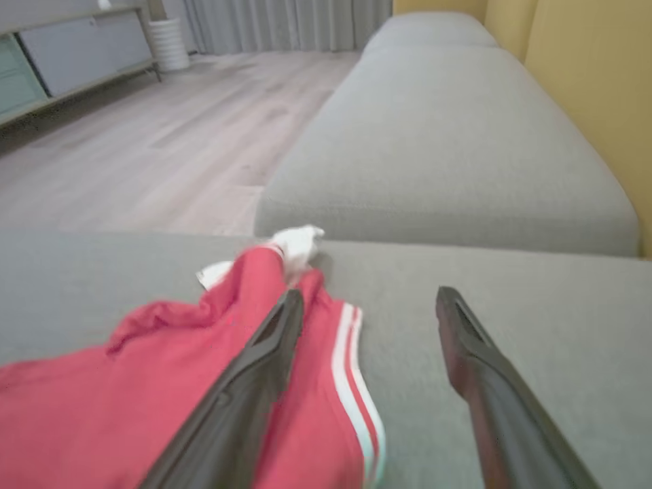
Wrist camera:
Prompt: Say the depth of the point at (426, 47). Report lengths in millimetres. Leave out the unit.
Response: 1166

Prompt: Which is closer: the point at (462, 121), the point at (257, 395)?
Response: point at (257, 395)

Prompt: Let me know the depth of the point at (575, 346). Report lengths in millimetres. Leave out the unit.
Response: 211

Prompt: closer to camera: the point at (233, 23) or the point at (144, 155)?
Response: point at (144, 155)

